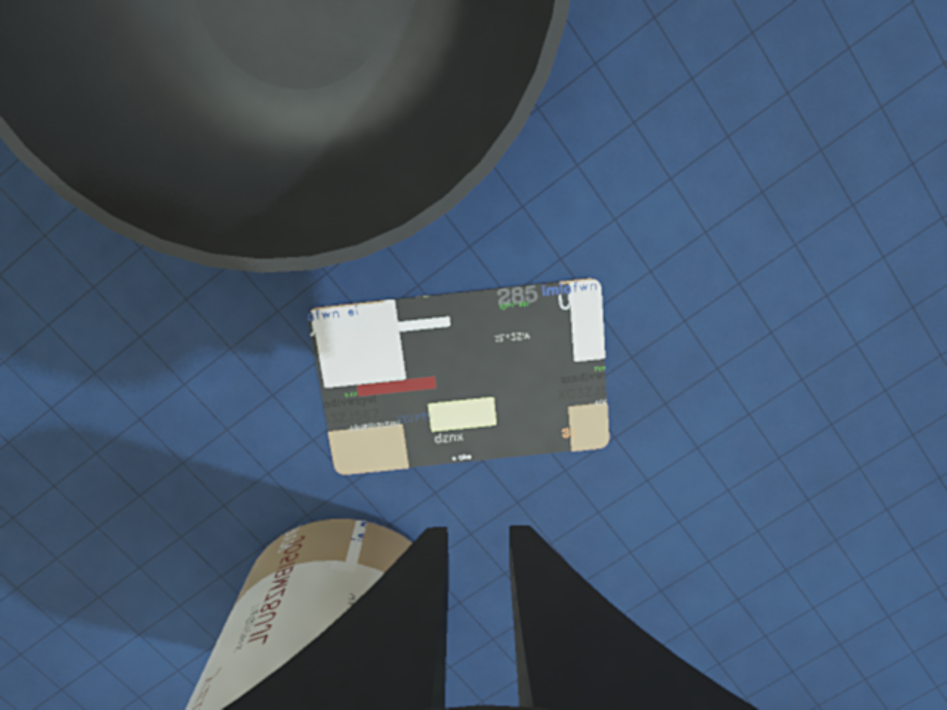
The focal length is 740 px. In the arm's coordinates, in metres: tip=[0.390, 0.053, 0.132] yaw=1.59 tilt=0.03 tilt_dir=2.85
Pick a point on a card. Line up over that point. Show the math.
Card: pixel (462, 376)
Spot straight below the gripper: (473, 405)
Error right in the image ≈ -0.003 m
Error up in the image ≈ 0.010 m
Image right, in the arm's axes = (cos(yaw), sin(yaw)) = (cos(1.59), sin(1.59)) = (-0.019, 1.000)
Image up, in the arm's axes = (-sin(yaw), cos(yaw)) = (-1.000, -0.019)
Move = error right × image right + error up × image up = -0.003 × (-0.019, 1.000) + 0.010 × (-1.000, -0.019) = (-0.010, -0.003) m
Target = tip + move = (0.390, 0.053) + (-0.010, -0.003) = (0.380, 0.050) m
Length of the move = √((-0.010)² + (-0.003)²) = 0.010 m
Lined up before moving (within 0.02 m)? 0.010 < 0.02, so yes
